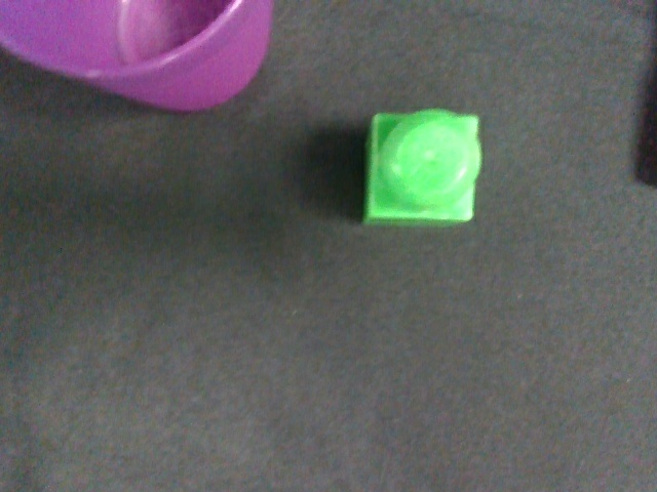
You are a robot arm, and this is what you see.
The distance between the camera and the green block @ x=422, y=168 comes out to 167 mm.
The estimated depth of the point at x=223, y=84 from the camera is 195 mm.
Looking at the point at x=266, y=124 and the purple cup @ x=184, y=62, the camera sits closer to the purple cup @ x=184, y=62.
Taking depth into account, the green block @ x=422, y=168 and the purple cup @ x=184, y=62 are 66 mm apart.
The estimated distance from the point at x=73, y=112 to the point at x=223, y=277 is 80 mm.
